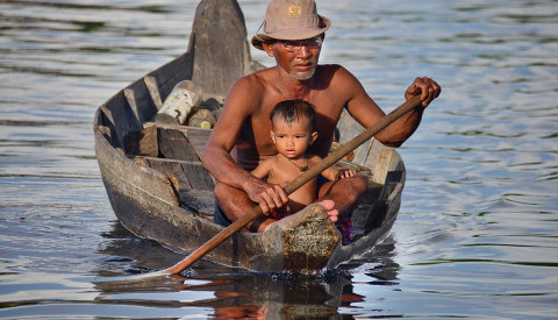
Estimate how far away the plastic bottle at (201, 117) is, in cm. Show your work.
Opposite edges: (187, 120), (216, 120)
True size: about 23.7 cm
Size in the image = 216 - 187 = 29 px
Focal length: about 2130 px
Depth = focal length * true size / size in the image = 2130 * 23.7 / 29 = 1740.7 cm
